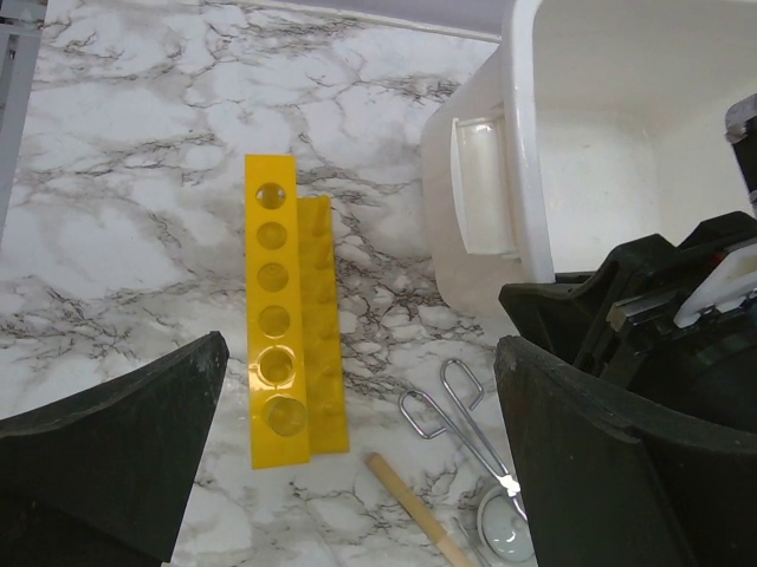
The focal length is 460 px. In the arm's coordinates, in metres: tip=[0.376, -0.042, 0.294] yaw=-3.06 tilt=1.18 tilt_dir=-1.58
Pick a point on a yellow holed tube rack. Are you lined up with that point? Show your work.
Yellow holed tube rack: at (298, 419)
Going straight down, the gripper lands at: (306, 399)
Error right in the image ≈ -0.010 m
Error up in the image ≈ -0.018 m
Image right, in the arm's axes = (cos(yaw), sin(yaw)) = (cos(-3.06), sin(-3.06)) = (-0.997, -0.082)
Image up, in the arm's axes = (-sin(yaw), cos(yaw)) = (0.082, -0.997)
Move = error right * image right + error up * image up = -0.010 * (-0.997, -0.082) + (-0.018) * (0.082, -0.997) = (0.008, 0.019) m
New position = tip + move = (0.376, -0.042) + (0.008, 0.019) = (0.384, -0.023) m
Distance to move = sqrt(0.008^2 + 0.019^2) = 0.021 m
Lined up (within 0.02 m)? 0.021 >= 0.02, so no
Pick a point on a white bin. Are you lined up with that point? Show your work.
White bin: at (610, 93)
Going straight down, the gripper lands at: (306, 399)
Error right in the image ≈ 0.267 m
Error up in the image ≈ 0.280 m
Image right, in the arm's axes = (cos(yaw), sin(yaw)) = (cos(-3.06), sin(-3.06)) = (-0.997, -0.082)
Image up, in the arm's axes = (-sin(yaw), cos(yaw)) = (0.082, -0.997)
Move = error right * image right + error up * image up = 0.267 * (-0.997, -0.082) + 0.280 * (0.082, -0.997) = (-0.243, -0.301) m
New position = tip + move = (0.376, -0.042) + (-0.243, -0.301) = (0.133, -0.343) m
Distance to move = sqrt((-0.243)^2 + (-0.301)^2) = 0.387 m
Lined up (within 0.02 m)? 0.387 >= 0.02, so no
